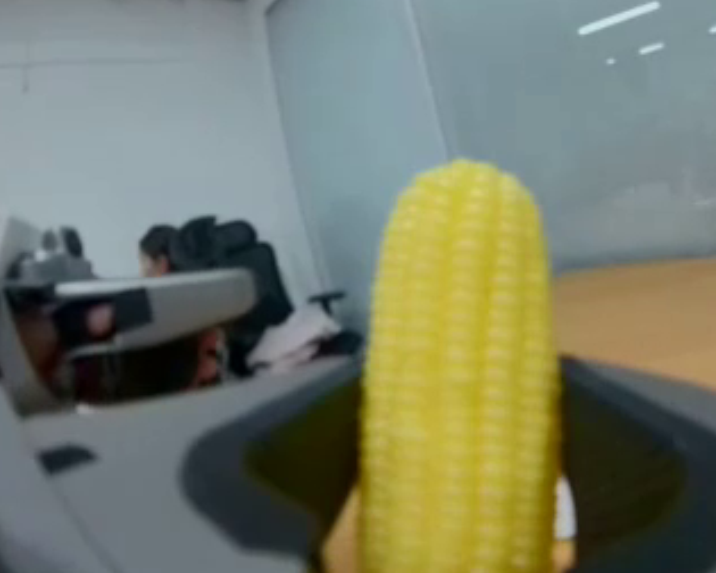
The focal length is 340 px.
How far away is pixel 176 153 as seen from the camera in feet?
5.873

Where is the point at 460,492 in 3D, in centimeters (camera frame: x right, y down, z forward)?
(2.4, 5.6, 8.6)

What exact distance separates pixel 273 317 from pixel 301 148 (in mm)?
918

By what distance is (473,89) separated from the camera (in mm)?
930

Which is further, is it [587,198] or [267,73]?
[267,73]

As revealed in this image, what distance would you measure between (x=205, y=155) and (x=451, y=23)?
60.51 inches

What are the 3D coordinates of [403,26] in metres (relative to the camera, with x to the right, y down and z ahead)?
(0.120, -0.959, 1.039)

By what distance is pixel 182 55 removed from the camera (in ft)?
5.691

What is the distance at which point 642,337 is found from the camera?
456mm

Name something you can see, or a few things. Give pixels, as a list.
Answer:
- corn cob (458, 430)

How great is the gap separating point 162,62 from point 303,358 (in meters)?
1.792

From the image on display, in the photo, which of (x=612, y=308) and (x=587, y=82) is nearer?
(x=612, y=308)

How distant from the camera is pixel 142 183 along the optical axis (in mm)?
1712

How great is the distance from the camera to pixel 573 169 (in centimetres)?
78.4

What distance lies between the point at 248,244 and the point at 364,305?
716 millimetres

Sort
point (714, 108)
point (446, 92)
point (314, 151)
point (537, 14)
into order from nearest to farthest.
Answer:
point (714, 108)
point (537, 14)
point (446, 92)
point (314, 151)

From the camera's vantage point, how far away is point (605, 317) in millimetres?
570

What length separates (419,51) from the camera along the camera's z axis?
1.019m
